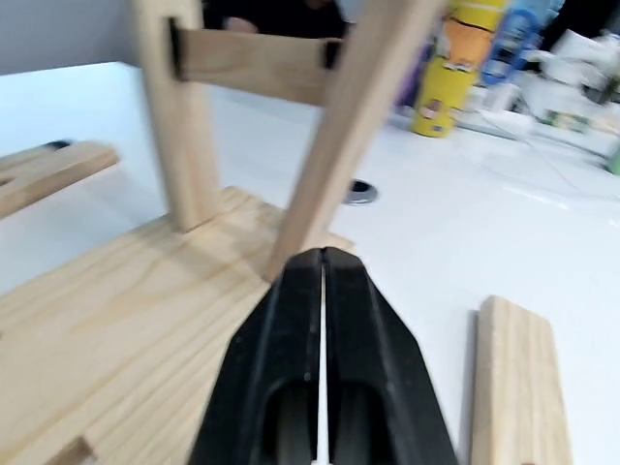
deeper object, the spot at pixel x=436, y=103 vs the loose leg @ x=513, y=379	spot at pixel x=436, y=103
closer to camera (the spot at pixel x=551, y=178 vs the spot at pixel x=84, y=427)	spot at pixel x=84, y=427
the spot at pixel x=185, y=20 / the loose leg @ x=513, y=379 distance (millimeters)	261
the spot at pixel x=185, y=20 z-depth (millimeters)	166
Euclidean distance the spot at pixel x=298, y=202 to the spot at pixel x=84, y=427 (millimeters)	127
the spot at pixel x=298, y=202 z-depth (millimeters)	143
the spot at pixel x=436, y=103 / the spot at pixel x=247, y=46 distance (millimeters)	414
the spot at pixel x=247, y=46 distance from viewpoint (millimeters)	142
